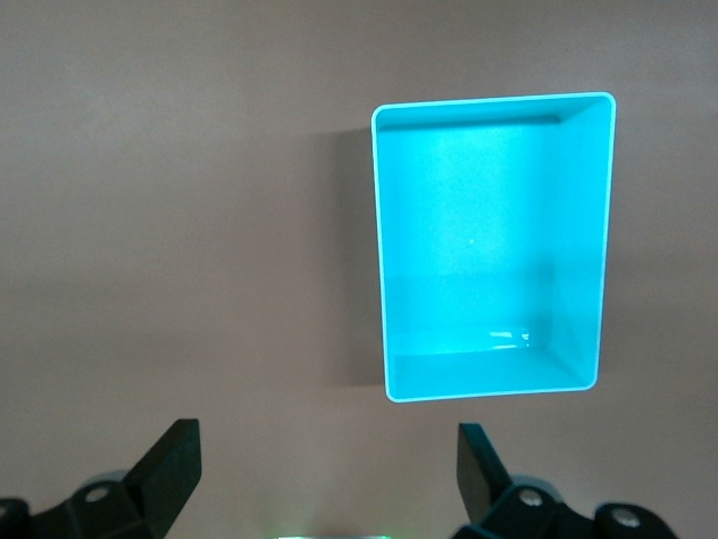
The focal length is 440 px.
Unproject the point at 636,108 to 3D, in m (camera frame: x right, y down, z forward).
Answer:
(0.336, -0.194, 0.524)

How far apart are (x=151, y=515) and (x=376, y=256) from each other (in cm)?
46.1

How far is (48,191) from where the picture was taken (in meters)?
0.54

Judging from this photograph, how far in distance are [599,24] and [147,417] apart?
0.77 meters

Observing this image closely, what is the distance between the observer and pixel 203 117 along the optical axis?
1.722 ft

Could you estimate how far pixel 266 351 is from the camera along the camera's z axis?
0.59 m

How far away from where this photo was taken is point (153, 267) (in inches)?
22.28

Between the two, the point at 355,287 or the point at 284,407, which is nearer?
the point at 355,287

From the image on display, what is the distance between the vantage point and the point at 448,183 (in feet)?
1.78

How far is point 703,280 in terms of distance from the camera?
571 mm

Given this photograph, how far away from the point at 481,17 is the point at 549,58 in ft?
0.31

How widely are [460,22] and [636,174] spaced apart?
0.938 ft

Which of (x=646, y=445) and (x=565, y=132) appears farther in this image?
(x=646, y=445)

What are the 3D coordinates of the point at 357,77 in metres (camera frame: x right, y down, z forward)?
(-0.002, -0.225, 0.516)

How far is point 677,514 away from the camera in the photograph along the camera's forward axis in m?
0.65

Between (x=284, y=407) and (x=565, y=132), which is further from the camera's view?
(x=284, y=407)

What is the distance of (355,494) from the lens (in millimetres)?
643

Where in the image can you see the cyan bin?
(383, 268)
